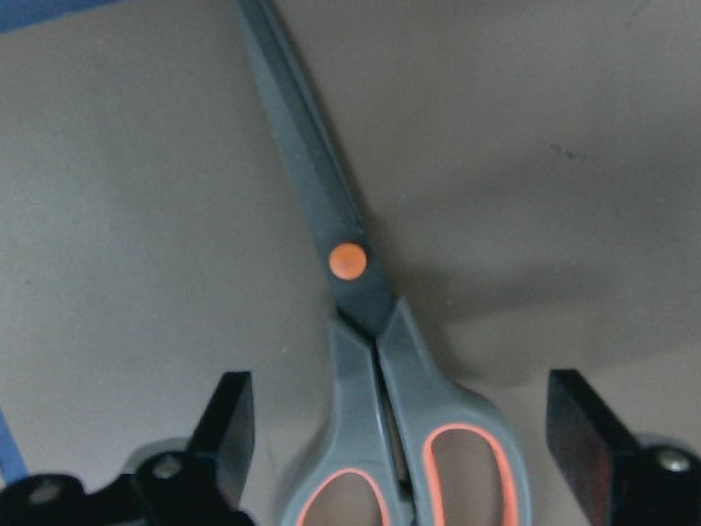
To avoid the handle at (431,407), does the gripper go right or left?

left

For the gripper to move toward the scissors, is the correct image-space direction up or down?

up

